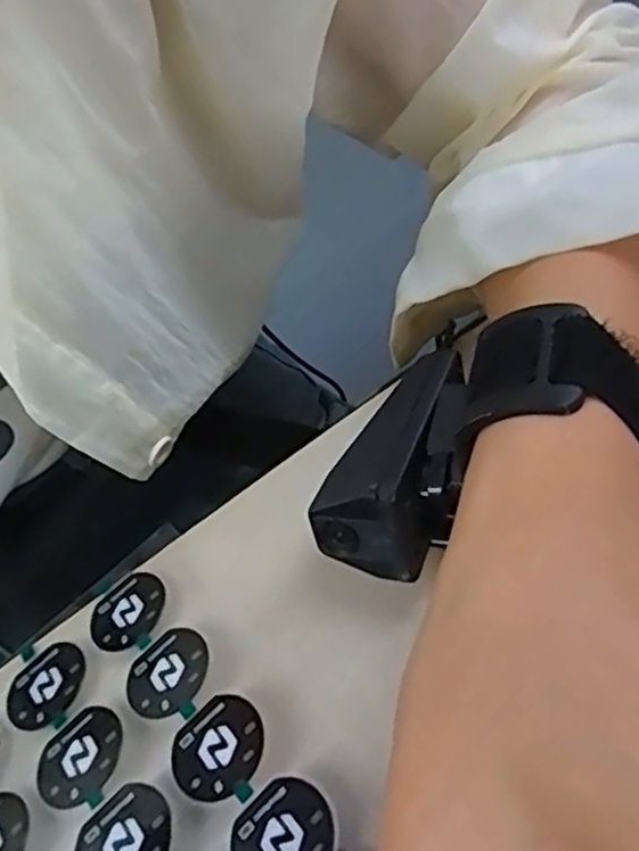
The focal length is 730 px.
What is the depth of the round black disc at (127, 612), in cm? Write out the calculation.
Edges: (130, 574), (129, 647)
Real size ≈ 2.2 cm
Size in pixels = √((130 - 129)² + (647 - 574)²) = 73 px
Distance from the camera = focal length · real size / size in pixels = 730 · 2.2 / 73 = 22.0 cm
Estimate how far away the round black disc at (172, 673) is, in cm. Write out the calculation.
Edges: (168, 631), (167, 717)
Real size ≈ 2.4 cm
Size in pixels = √((168 - 167)² + (717 - 631)²) = 86 px
Distance from the camera = focal length · real size / size in pixels = 730 · 2.4 / 86 = 20.4 cm
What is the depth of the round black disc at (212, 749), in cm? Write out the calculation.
Edges: (216, 695), (216, 802)
Real size ≈ 2.8 cm
Size in pixels = 802 - 695 = 107 px
Distance from the camera = focal length · real size / size in pixels = 730 · 2.8 / 107 = 19.1 cm
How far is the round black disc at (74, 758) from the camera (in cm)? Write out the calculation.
Edges: (101, 707), (55, 808)
Real size ≈ 3.0 cm
Size in pixels = √((101 - 55)² + (808 - 707)²) = 111 px
Distance from the camera = focal length · real size / size in pixels = 730 · 3.0 / 111 = 19.7 cm
